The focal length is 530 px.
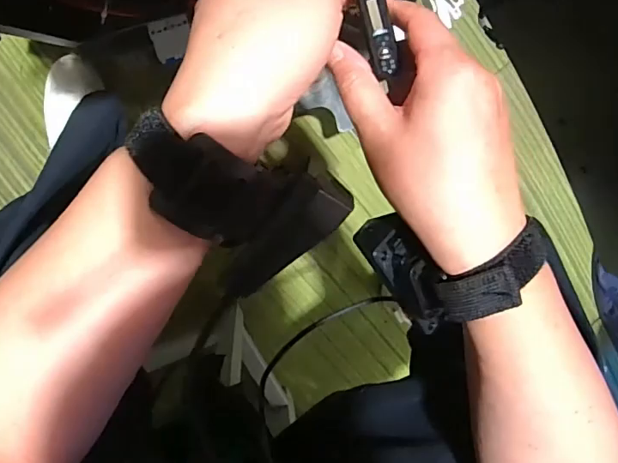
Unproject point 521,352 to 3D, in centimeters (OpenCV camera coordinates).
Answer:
(10.2, 5.9, 23.7)

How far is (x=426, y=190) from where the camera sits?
8.95 inches

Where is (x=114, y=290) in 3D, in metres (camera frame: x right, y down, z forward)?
(-0.075, 0.023, 0.194)

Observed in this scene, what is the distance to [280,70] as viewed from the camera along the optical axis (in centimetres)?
19.3

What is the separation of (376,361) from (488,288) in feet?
2.07

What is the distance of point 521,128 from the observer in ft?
1.45

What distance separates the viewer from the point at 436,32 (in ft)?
0.77

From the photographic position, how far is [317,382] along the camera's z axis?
0.85m

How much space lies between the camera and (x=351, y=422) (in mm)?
415

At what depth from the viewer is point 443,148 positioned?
0.22m

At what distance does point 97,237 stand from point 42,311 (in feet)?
0.13

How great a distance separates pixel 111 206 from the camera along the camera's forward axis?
0.626 feet

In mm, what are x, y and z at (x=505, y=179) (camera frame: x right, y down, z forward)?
(91, -24, 233)

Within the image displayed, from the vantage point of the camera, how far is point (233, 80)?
189 millimetres
